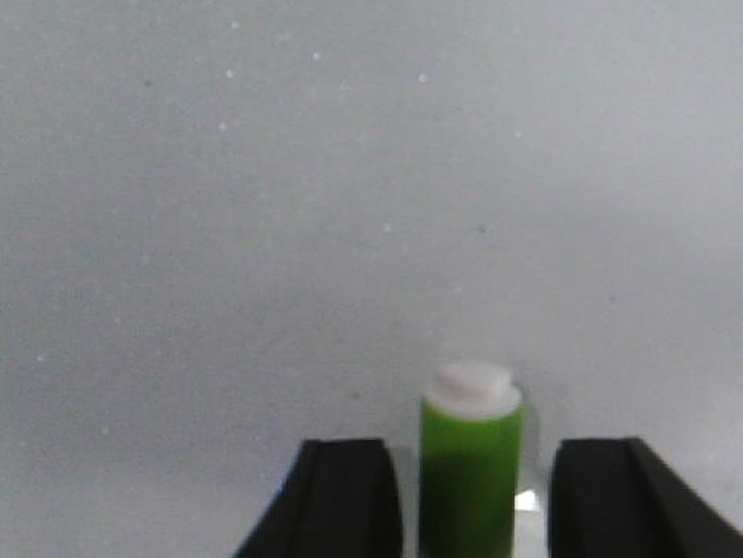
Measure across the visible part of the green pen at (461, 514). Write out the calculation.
Physical span ≈ 1.4 cm
Edge pixels: (420, 513), (513, 516)
Span in pixels = sqrt((513 - 420)^2 + (516 - 513)^2) = 93 px
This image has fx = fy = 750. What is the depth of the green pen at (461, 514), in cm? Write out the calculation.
Depth = focal length * physical span / span in pixels = 750 * 1.4 / 93 = 11.3 cm
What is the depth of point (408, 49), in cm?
11.4
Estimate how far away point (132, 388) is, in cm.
12.3
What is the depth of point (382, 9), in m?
0.113
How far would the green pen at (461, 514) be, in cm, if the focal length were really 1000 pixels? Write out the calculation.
Depth = focal length * physical span / span in pixels = 1000 * 1.4 / 93 = 15.1 cm
